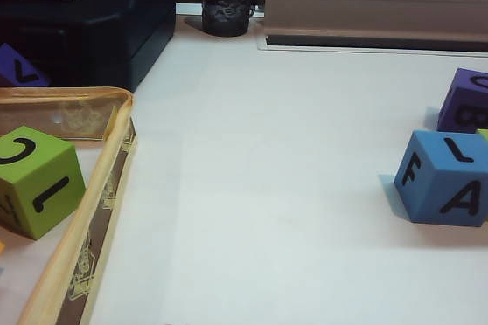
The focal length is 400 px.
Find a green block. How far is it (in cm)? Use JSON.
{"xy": [26, 174], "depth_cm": 24.9}
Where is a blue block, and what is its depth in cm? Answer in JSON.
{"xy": [442, 176], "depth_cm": 26.9}
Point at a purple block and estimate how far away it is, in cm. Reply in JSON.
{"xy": [463, 113], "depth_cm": 37.8}
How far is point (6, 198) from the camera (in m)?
0.257
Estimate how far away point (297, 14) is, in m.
0.639
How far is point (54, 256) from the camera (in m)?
0.207
